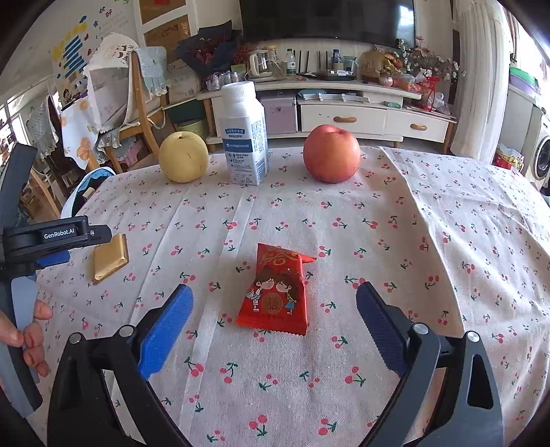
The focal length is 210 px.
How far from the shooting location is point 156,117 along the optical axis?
1.161 meters

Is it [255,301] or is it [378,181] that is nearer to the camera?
[255,301]

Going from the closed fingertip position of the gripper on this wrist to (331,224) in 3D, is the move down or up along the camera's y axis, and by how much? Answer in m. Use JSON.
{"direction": "up", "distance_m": 0.040}

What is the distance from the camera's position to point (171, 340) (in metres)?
0.076

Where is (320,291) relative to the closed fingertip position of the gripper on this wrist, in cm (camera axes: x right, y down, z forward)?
(3.5, 1.6, 4.0)

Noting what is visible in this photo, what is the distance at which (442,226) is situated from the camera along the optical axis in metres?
0.176

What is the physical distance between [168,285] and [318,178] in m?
0.220

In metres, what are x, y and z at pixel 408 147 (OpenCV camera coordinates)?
(0.946, -0.576, 1.228)

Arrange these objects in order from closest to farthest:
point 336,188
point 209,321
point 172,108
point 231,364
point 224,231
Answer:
1. point 231,364
2. point 209,321
3. point 224,231
4. point 336,188
5. point 172,108

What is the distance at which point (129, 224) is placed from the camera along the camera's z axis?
0.834ft

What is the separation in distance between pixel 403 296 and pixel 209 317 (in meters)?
0.166

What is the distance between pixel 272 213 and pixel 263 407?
195mm

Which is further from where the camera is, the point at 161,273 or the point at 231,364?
the point at 161,273

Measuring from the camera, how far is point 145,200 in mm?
290

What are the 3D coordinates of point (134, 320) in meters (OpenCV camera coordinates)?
(-0.136, 0.090, 0.155)

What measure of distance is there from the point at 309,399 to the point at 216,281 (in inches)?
5.00

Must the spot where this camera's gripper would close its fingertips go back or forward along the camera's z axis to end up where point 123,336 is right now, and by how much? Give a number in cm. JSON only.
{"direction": "back", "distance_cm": 7.2}

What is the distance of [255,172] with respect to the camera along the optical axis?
26.8cm

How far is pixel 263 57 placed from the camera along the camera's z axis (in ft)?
3.257

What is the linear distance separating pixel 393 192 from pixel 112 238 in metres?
0.376

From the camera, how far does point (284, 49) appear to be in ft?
3.482

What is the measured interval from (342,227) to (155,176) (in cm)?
33.6

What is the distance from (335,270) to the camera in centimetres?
18.1

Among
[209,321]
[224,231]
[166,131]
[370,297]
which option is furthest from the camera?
[166,131]

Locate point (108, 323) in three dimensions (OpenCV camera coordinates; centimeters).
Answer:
(-17.5, 9.9, 15.0)

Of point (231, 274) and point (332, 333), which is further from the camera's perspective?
point (231, 274)

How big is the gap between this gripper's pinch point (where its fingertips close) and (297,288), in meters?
0.027
